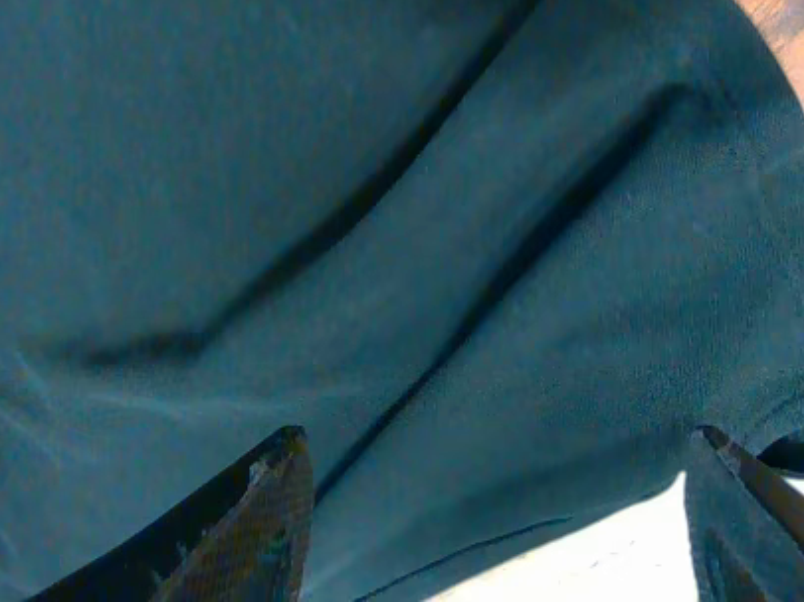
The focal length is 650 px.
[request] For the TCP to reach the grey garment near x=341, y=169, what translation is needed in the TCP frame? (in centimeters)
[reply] left: 5.3cm / up: 0.4cm / forward: 13.4cm
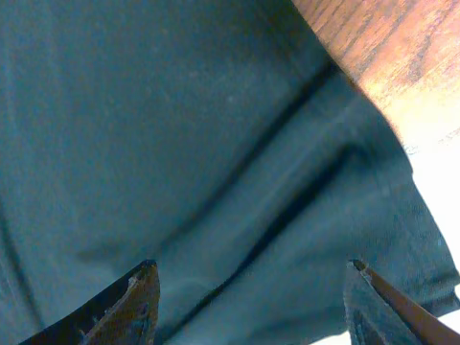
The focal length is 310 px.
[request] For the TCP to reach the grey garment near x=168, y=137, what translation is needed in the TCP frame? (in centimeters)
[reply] left: 5.9cm / up: 0.2cm / forward: 13.6cm
